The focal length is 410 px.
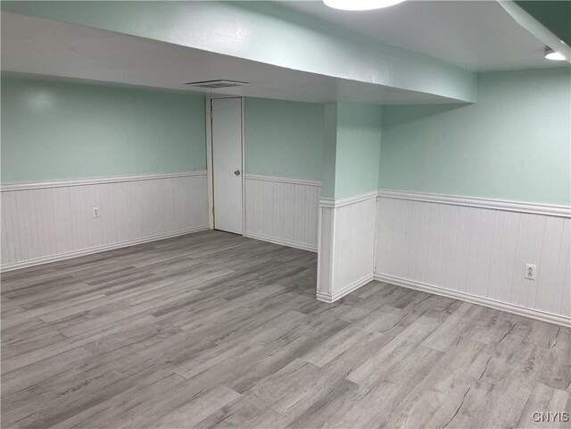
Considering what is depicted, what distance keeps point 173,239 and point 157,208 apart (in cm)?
47

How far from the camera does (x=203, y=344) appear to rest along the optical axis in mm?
2865

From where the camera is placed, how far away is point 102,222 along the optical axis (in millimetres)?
4941

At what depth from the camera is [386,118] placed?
3.92 meters

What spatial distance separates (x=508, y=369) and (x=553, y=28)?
2674 mm

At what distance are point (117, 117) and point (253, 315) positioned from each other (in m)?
3.09

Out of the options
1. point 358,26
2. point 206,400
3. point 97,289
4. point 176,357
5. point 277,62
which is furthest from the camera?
point 97,289

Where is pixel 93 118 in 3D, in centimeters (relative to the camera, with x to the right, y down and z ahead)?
(-220, -110, 473)

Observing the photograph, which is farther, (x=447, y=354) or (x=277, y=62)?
(x=447, y=354)

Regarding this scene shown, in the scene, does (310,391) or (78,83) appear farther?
(78,83)

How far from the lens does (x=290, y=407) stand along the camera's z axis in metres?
2.23

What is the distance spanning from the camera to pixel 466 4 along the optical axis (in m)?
1.55

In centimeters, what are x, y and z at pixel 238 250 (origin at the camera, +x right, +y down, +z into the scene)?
(-58, 45, 510)

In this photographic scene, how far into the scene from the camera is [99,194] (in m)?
4.88

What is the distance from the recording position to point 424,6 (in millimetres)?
1590

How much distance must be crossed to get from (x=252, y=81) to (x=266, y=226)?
3441mm

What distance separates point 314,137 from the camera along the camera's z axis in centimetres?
486

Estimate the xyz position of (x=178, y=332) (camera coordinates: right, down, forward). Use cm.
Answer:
(-78, 87, 303)

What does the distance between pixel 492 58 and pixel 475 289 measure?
6.32 ft

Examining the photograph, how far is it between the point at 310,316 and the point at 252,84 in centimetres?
188

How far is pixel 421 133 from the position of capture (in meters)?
3.74

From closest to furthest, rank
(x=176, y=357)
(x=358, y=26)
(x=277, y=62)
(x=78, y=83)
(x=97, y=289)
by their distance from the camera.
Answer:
(x=277, y=62) → (x=358, y=26) → (x=176, y=357) → (x=97, y=289) → (x=78, y=83)

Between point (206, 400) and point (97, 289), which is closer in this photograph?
point (206, 400)
